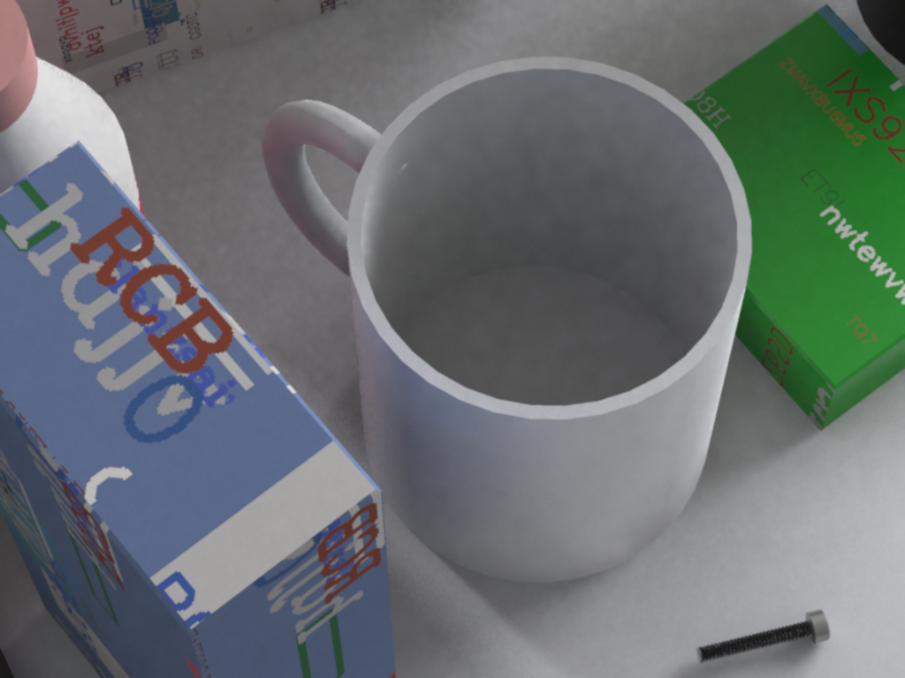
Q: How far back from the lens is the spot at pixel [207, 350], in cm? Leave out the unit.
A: 45.5
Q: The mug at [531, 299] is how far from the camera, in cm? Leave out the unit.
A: 66.2
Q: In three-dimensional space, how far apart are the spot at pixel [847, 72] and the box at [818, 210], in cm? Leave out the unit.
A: 4.0
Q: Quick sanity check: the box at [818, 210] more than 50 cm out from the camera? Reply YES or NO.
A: YES
